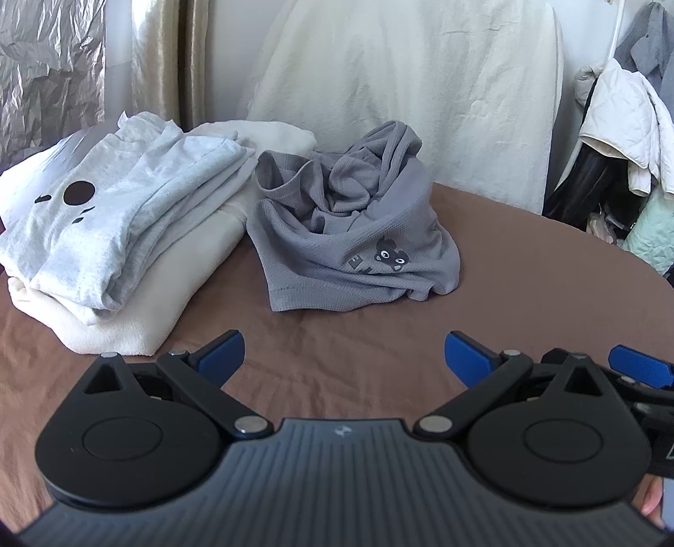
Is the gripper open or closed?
The gripper is open, with nothing between its blue pads.

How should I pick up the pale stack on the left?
Support it from underneath and keep it level so the folded layers stay together.

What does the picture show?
A black gripper with blue pads faces a brown-covered surface holding a crumpled grey garment and a stack of light-coloured folded fabrics, with clothes hanging at the right.

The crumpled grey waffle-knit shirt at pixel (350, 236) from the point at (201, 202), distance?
6.5 in.

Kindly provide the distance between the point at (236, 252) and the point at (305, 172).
5.3 in.

